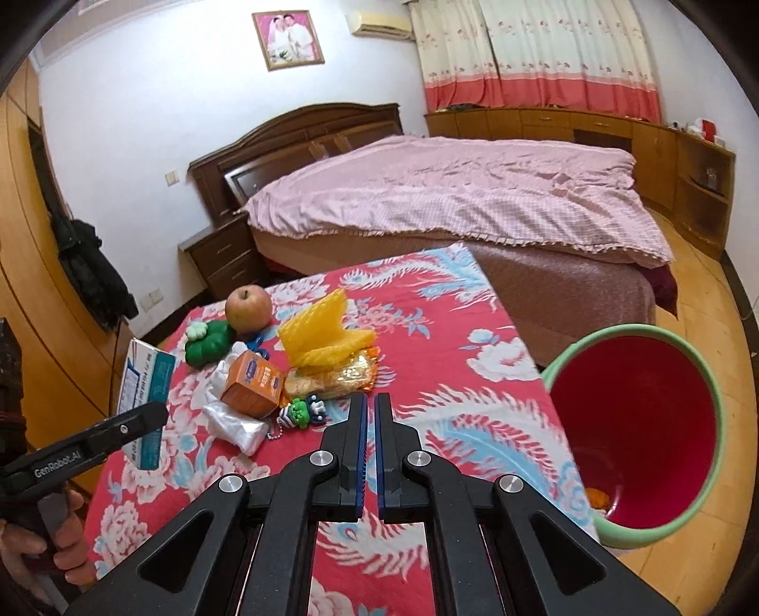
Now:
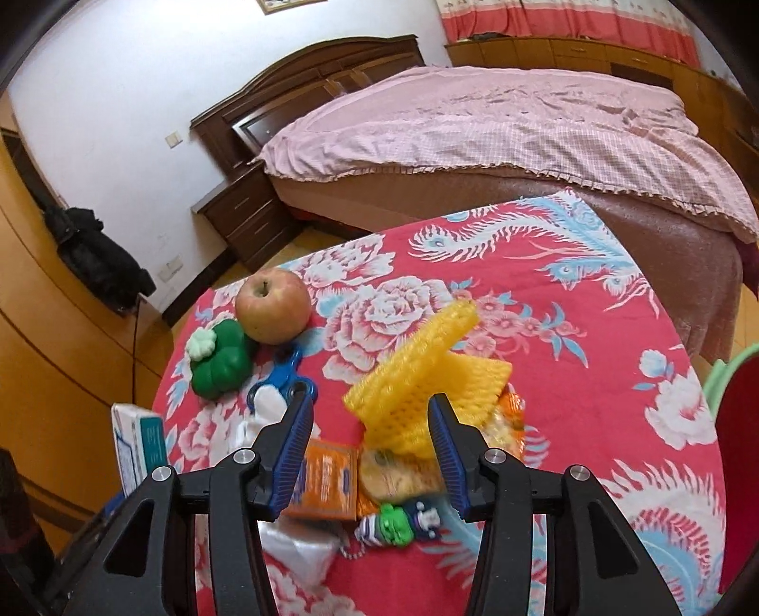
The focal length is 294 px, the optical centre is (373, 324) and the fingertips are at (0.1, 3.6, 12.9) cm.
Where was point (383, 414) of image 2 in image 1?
[295, 347]
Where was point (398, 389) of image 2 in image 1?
[300, 331]
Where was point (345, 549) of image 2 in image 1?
[270, 435]
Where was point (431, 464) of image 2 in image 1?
[321, 374]
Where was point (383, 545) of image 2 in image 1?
[291, 424]
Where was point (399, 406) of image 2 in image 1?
[304, 344]
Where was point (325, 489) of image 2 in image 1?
[263, 381]
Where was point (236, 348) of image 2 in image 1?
[221, 334]
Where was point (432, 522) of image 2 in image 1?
[320, 408]
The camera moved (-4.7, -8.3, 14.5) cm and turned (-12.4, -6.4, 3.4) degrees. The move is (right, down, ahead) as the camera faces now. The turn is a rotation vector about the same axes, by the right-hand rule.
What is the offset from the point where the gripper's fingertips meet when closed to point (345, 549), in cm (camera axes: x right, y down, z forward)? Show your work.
Same point in image 1: (270, 435)
Lens distortion: too large to triangulate
Estimated depth ≈ 14.0 cm
Right of the camera ≈ -1.7 cm
Down from the camera ≈ 13.8 cm
From the fingertips = (right, down, depth) - fingertips = (-1.7, 13.8, 14.0) - (0.1, 3.6, 12.9) = (-1.8, 10.2, 1.1) cm
Between the fingers? no
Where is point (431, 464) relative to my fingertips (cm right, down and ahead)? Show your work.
Same point in image 1: (321, 374)
Lens distortion: small
Corrected for the turn = (321, 374) rotated by (12.4, 6.4, -3.4) degrees = (356, 312)
Shift in y = 312 - 464 = -152 px
Pixels from centre = 312 - 324 = -12 px
Depth = (focal length × move down - pixels from centre × move ahead) / shift = (294 × (-8.3) - (-12) × 14.5) / (-152) = (-2440.2 - (-174)) / (-152) = -2266.2 / (-152) = 14.9 cm
Right of the camera ≈ 3.3 cm
Down from the camera ≈ 7.9 cm
From the fingertips = (right, down, depth) - fingertips = (3.3, 7.9, 14.9) - (0.1, 3.6, 12.9) = (3.2, 4.3, 2.0) cm
Between the fingers? no
